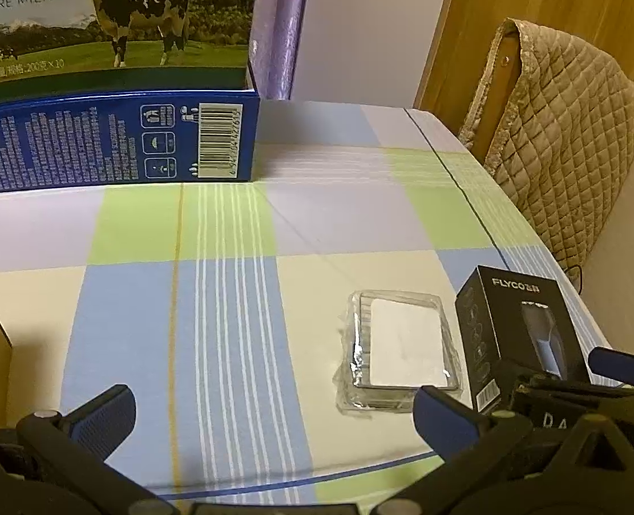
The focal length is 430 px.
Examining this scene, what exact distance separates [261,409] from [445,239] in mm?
231

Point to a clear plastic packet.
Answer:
(399,352)

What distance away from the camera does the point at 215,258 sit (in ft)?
1.019

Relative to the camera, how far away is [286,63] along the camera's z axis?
1313 millimetres

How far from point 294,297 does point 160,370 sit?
0.106m

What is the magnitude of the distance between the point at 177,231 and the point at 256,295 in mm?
89

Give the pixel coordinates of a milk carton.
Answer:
(93,10)

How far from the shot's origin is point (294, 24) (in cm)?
119.4

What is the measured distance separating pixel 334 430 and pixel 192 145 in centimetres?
25.6

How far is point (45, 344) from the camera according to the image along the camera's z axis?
0.232 metres

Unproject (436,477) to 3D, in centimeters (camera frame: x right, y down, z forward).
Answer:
(2.2, 3.9, 6.7)

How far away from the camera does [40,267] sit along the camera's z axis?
27.6 centimetres

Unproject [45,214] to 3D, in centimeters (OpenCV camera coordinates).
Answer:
(-23.6, -4.2, 31.5)

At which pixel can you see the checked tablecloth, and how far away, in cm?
(230,244), 32.4 cm

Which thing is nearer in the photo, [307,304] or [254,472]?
[254,472]

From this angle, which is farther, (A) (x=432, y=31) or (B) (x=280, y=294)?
(A) (x=432, y=31)

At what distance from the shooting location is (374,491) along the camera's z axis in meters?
0.210

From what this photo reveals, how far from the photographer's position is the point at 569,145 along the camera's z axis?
0.601 metres

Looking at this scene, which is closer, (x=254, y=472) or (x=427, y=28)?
(x=254, y=472)

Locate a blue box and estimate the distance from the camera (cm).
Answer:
(105, 144), 32.3 cm

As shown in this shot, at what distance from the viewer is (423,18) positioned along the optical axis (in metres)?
0.534
